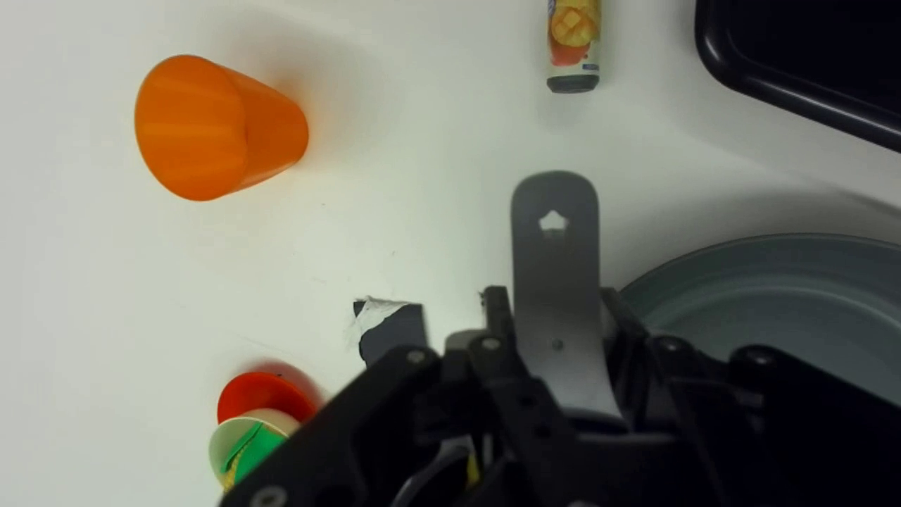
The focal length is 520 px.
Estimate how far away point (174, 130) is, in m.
0.315
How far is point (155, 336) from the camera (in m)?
0.434
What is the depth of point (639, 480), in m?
0.086
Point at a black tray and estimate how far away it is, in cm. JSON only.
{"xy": [809, 63], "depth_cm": 24.1}
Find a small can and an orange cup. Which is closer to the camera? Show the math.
Small can: pixel (574, 46), depth ≈ 26.6 cm
Orange cup: pixel (211, 130), depth ≈ 34.0 cm
Comparison: 26.6 < 34.0
Closer to the camera: small can
